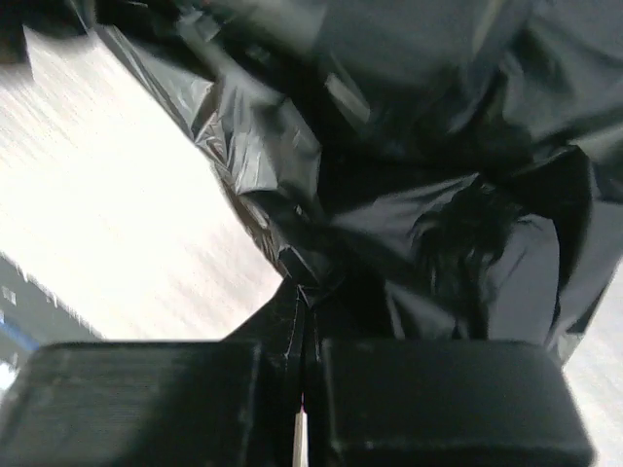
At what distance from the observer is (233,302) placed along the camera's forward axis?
0.934 feet

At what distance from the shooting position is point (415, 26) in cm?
18.0

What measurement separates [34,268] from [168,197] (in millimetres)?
139

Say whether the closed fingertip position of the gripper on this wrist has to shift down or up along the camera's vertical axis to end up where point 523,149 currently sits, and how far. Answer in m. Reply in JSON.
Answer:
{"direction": "up", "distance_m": 0.063}

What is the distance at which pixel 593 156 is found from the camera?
196mm

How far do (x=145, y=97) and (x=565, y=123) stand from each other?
24.2 centimetres

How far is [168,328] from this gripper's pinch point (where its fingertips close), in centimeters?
19.9

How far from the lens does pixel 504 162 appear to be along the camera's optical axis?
20.9 centimetres

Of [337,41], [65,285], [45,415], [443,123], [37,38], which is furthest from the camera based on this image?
[65,285]

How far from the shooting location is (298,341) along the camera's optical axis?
7.8cm

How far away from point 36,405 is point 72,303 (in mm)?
331

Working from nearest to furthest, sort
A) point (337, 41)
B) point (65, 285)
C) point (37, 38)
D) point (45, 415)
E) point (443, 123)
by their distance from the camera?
1. point (45, 415)
2. point (337, 41)
3. point (443, 123)
4. point (37, 38)
5. point (65, 285)

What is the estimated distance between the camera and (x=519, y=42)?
0.19 m

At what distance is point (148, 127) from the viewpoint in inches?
9.66

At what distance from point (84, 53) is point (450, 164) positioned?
23.2cm

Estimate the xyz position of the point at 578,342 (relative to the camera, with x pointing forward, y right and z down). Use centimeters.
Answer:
(25.2, 17.8, 7.4)

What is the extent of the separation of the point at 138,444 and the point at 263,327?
59mm

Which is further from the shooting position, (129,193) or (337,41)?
(129,193)

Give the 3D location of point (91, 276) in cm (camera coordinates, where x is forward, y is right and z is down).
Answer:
(29.6, -17.4, 3.4)

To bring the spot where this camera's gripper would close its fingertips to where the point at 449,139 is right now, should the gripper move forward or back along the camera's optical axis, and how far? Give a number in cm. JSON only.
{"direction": "forward", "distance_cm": 5.8}

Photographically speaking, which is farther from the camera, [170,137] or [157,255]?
[157,255]

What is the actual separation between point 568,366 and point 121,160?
1.114 ft

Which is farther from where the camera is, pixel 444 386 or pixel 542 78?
pixel 542 78

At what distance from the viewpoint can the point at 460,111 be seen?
0.20m

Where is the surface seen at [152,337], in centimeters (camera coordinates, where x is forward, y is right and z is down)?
(30.9, -13.1, 8.5)

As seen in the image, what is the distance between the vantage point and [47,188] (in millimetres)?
273

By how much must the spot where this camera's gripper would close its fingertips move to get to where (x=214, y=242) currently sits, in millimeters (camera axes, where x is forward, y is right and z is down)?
(119, -67, -11)
